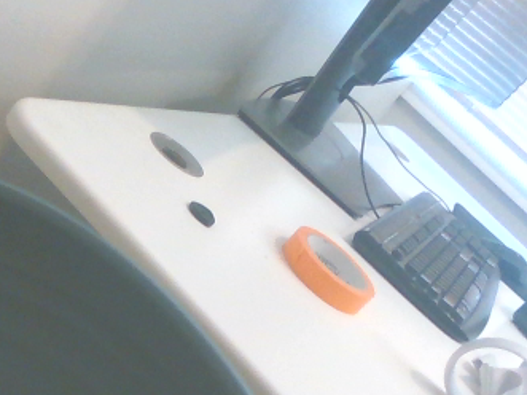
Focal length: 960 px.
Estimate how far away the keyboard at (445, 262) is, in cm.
132.6
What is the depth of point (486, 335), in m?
1.274
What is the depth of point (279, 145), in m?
1.261
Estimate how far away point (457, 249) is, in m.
1.389
